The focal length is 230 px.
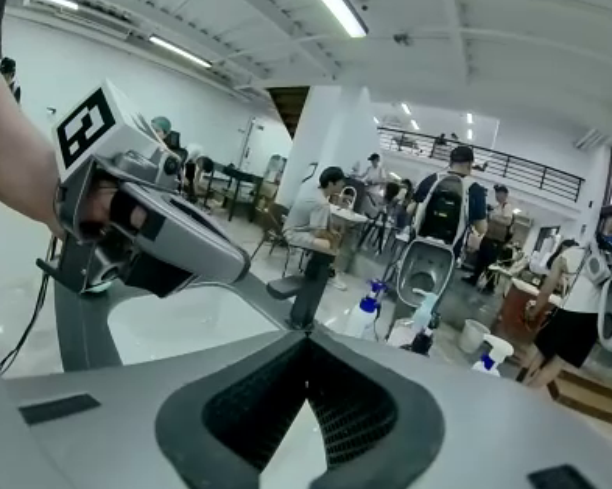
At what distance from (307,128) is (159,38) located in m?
2.884

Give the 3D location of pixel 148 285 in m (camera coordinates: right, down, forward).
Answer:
(-0.124, 0.035, 0.168)

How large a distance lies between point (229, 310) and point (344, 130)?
3.159 meters

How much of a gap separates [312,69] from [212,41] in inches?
68.77

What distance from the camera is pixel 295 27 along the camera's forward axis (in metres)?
2.179

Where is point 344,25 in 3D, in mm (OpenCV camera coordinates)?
(357, -1979, 1606)

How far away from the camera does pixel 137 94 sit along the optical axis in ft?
11.437

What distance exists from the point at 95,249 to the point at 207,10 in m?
3.798

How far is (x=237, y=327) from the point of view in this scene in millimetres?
461

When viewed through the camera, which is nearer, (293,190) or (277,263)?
(277,263)

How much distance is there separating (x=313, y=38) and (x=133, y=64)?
3.736 meters

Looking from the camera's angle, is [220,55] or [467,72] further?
[220,55]

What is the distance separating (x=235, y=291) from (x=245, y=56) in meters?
4.497

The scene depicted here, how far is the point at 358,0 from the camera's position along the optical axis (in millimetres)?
1507

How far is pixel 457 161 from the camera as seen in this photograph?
4.841ft

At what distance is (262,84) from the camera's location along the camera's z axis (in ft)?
12.505

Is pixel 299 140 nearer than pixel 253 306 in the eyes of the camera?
No

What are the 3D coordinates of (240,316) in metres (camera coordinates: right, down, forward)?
(-0.139, 0.157, 0.494)

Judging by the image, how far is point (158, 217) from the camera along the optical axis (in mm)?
133

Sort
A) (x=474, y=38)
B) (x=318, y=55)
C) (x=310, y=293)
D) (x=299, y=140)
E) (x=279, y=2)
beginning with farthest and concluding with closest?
(x=299, y=140) → (x=318, y=55) → (x=279, y=2) → (x=474, y=38) → (x=310, y=293)

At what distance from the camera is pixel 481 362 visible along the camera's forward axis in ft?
1.043

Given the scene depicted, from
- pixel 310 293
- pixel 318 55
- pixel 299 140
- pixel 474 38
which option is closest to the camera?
pixel 310 293

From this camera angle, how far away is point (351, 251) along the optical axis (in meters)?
3.158
